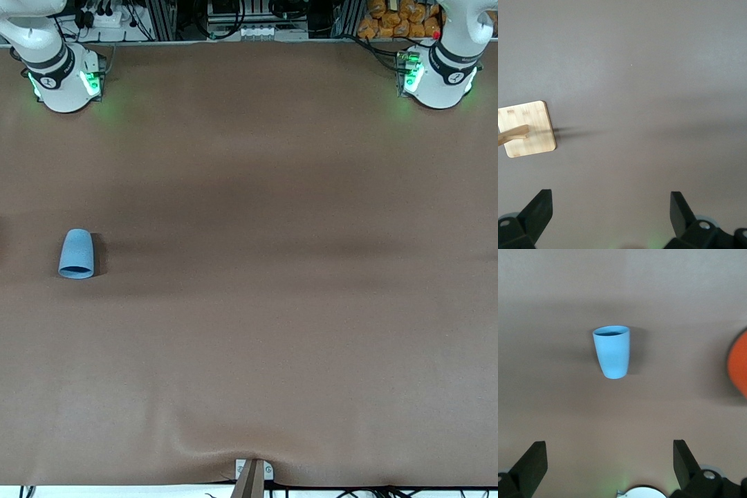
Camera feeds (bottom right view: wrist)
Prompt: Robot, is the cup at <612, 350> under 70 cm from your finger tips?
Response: Yes.

